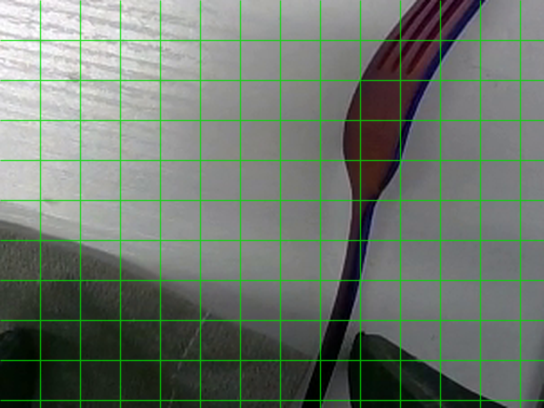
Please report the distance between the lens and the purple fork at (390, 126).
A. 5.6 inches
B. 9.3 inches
A.

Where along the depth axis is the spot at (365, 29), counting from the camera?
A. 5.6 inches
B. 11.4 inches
A.

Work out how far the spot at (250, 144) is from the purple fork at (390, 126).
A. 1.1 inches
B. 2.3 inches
A.

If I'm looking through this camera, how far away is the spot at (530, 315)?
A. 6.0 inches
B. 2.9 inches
A.

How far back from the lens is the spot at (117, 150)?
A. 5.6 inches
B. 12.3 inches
A.

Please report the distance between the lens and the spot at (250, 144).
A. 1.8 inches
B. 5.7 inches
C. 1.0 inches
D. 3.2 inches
B.

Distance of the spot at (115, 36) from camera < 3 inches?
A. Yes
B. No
B.

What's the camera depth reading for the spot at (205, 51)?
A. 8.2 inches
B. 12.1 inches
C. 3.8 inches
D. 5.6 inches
D.

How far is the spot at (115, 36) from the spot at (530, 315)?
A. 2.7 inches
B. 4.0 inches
B.

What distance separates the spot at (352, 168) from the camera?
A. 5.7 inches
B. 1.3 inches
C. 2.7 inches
A.

